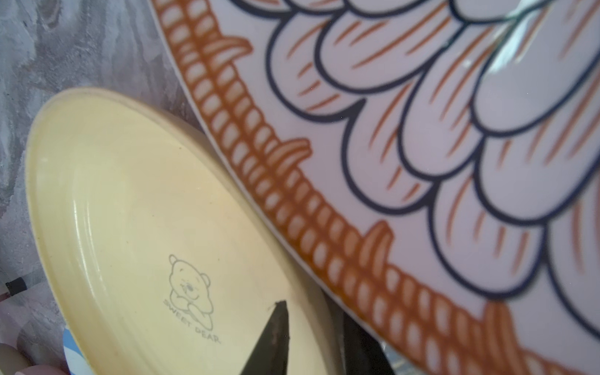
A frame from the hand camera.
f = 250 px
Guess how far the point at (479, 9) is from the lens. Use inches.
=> 1.9 in
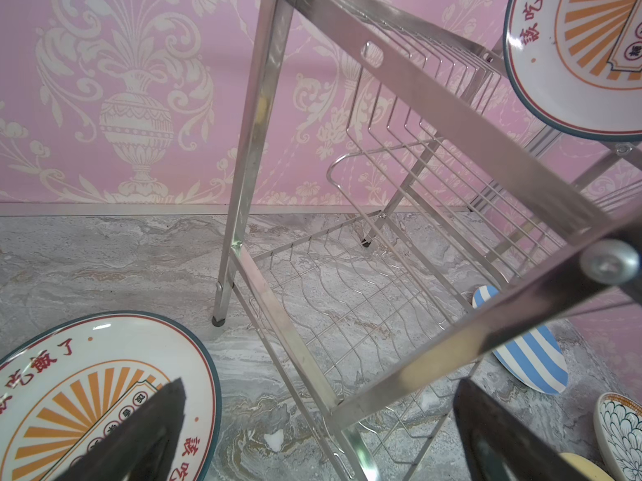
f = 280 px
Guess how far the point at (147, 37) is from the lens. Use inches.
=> 11.6 in
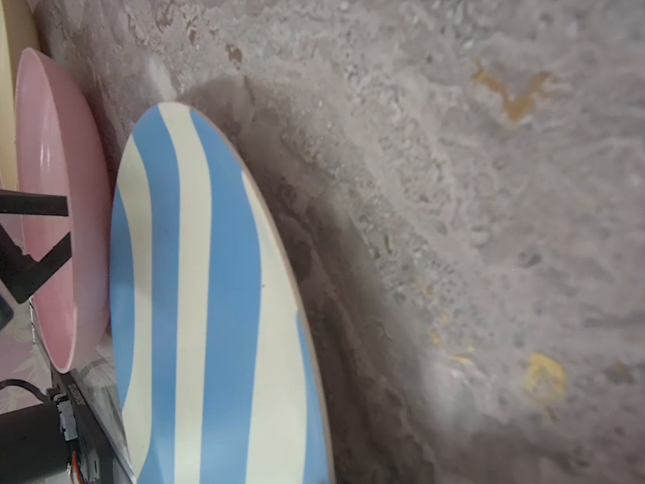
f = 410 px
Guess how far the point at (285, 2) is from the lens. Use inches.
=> 4.7 in
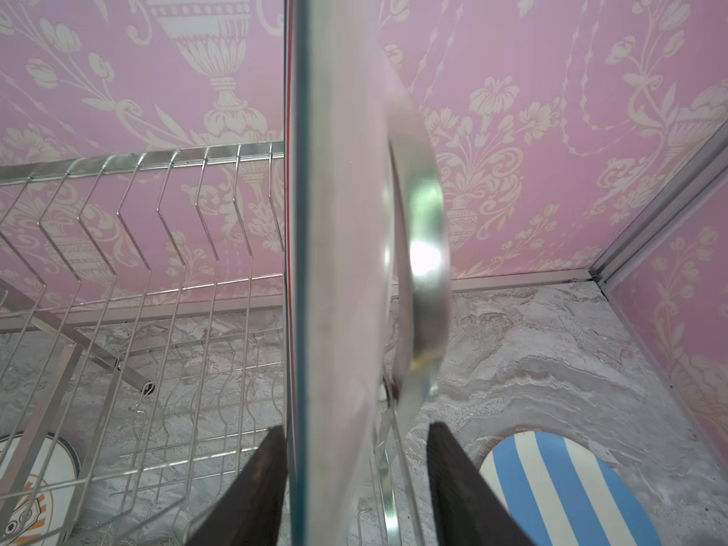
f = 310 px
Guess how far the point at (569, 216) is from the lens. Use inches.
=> 19.6 in
